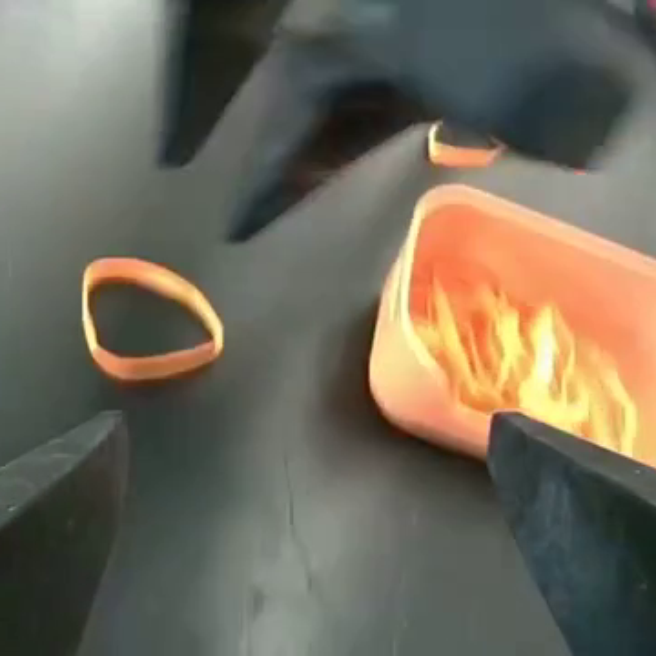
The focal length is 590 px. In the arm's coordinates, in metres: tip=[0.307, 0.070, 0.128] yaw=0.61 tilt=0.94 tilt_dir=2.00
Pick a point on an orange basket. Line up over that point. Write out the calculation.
Orange basket: pixel (631, 303)
Going straight down, the gripper lands at: (203, 573)
Gap right in the picture ≈ 0.198 m
Gap up in the picture ≈ 0.124 m
Picture right, in the arm's axes = (cos(yaw), sin(yaw)) = (cos(0.61), sin(0.61)) = (0.820, 0.573)
Picture up, in the arm's axes = (-sin(yaw), cos(yaw)) = (-0.573, 0.820)
Move = gap right × picture right + gap up × picture up = 0.198 × (0.820, 0.573) + 0.124 × (-0.573, 0.820) = (0.091, 0.215) m
Target = tip + move = (0.307, 0.070) + (0.091, 0.215) = (0.398, 0.285) m
Distance to move = √(0.091² + 0.215²) = 0.233 m
Already lined up (within 0.02 m)? 0.233 ≥ 0.02, so no
